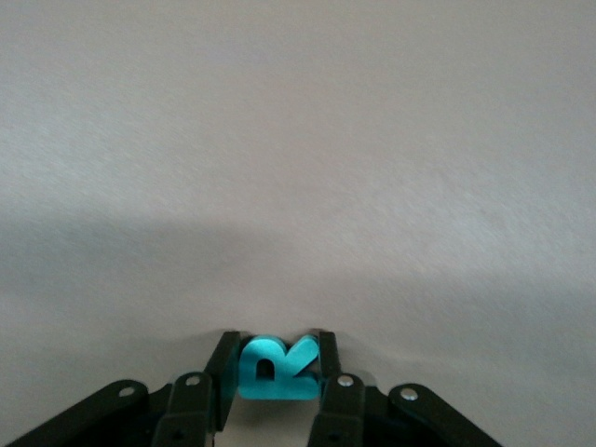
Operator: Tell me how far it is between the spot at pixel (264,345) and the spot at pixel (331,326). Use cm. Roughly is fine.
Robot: Looks like 3 cm.
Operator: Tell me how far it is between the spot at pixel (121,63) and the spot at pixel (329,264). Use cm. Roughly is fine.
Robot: Looks like 13 cm.
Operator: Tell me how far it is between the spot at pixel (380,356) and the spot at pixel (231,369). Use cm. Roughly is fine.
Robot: Looks like 7 cm.
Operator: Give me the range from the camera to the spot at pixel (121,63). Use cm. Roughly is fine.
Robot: 16 cm from the camera.
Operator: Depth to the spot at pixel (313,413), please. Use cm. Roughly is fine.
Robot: Maybe 16 cm.
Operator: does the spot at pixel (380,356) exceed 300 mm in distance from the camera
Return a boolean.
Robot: false
